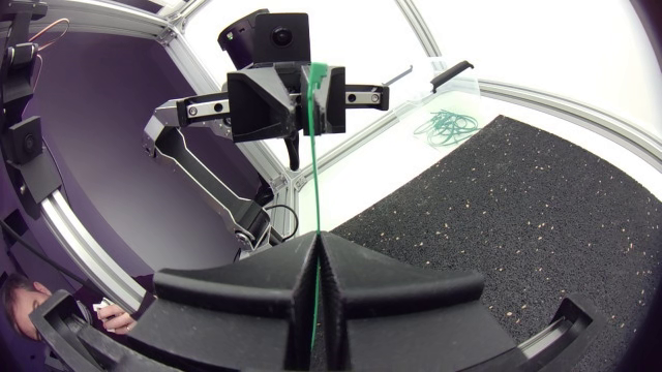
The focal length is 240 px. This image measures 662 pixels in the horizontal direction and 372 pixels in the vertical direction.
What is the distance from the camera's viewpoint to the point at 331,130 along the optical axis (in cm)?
16.2

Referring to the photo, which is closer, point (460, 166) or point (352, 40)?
point (460, 166)

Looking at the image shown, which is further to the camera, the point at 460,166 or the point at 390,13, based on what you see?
the point at 390,13

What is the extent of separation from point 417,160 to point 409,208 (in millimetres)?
169

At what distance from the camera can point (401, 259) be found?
1.108ft

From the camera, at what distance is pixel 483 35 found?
443 millimetres

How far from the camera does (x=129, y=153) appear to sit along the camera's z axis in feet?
3.838

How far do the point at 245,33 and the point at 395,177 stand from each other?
1.491 feet

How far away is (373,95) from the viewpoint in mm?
176

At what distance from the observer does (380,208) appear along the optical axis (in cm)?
47.2

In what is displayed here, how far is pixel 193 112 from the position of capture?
0.150 m

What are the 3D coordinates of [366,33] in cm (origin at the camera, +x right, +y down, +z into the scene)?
(15.5, -48.1, 69.0)

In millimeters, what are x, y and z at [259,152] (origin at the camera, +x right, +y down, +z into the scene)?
(-211, -74, 777)

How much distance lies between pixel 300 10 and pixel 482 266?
0.826 m

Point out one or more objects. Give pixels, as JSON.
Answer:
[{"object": "transparent bin", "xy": [461, 75]}]

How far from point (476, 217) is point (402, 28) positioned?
702 mm

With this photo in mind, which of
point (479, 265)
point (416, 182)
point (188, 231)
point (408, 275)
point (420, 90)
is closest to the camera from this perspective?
point (408, 275)

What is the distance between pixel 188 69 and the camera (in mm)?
642
